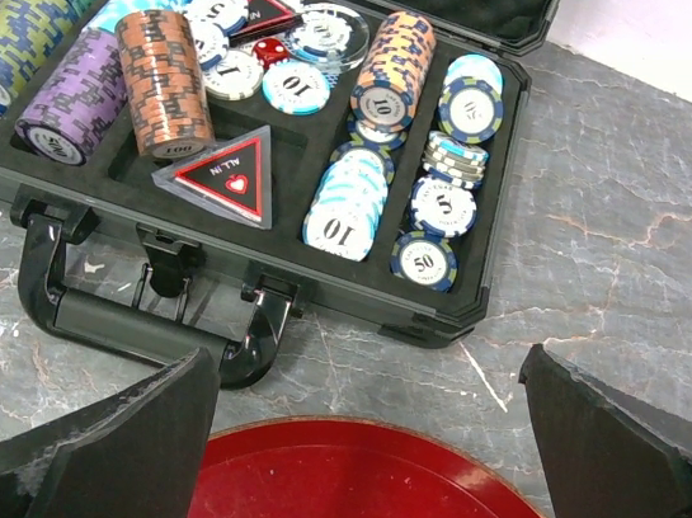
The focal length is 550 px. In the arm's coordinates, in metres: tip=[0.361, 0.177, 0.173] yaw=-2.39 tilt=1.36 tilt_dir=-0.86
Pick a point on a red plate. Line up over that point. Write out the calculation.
Red plate: pixel (346, 513)
Spot straight below the gripper: (316, 464)
Gap right in the image ≈ 0.016 m
Gap up in the image ≈ -0.024 m
Image right, in the arm's axes = (cos(yaw), sin(yaw)) = (cos(-2.39), sin(-2.39)) = (-0.731, -0.683)
Image up, in the arm's axes = (-sin(yaw), cos(yaw)) = (0.683, -0.731)
Move = gap right × image right + gap up × image up = 0.016 × (-0.731, -0.683) + (-0.024) × (0.683, -0.731) = (-0.028, 0.007) m
Target = tip + move = (0.361, 0.177) + (-0.028, 0.007) = (0.333, 0.184) m
Distance to move = √((-0.028)² + 0.007²) = 0.029 m
Lined up before moving (within 0.02 m)? 0.029 ≥ 0.02, so no
